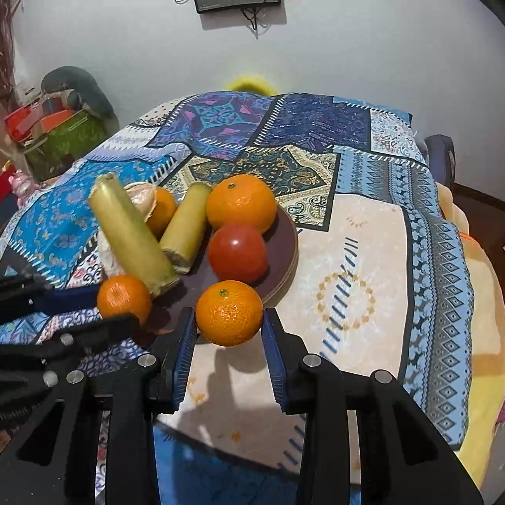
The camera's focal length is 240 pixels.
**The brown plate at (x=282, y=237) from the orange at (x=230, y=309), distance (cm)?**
12.9 centimetres

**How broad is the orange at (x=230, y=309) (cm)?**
3.2 centimetres

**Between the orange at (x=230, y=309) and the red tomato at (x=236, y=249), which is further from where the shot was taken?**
the red tomato

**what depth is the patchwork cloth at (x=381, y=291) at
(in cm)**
17.8 centimetres

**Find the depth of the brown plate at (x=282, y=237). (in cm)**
21.9 centimetres

